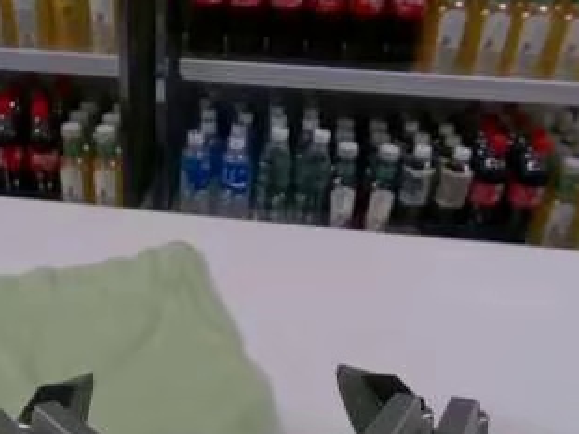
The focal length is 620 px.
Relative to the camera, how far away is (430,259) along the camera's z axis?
1.522ft

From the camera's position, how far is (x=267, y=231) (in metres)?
0.47

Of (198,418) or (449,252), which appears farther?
(449,252)

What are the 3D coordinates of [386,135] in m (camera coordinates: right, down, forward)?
(0.191, -0.165, 1.309)

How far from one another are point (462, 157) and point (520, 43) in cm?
21.9

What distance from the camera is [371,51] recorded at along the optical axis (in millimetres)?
1188

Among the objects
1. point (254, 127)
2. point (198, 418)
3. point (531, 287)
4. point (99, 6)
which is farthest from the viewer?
point (254, 127)

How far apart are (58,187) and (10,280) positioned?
95.0cm

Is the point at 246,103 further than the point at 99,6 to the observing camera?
Yes

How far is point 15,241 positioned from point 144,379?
0.17m

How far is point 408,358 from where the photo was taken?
371mm

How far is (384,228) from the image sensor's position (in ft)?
4.24

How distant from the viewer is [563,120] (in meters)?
1.44

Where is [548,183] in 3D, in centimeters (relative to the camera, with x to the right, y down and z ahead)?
(49.3, -6.2, 127.8)

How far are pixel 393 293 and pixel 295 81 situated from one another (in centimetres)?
79.7

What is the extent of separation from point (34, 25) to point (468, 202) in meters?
0.91

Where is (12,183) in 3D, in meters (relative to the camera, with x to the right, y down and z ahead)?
(-0.588, -0.073, 1.246)

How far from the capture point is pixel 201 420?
0.30 metres

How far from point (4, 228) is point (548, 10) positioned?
3.405 feet

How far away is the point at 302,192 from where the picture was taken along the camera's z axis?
1271 millimetres

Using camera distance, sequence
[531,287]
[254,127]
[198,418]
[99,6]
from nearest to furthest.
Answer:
[198,418] → [531,287] → [99,6] → [254,127]

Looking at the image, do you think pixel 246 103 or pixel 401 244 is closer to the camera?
pixel 401 244

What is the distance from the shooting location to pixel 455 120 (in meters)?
1.40
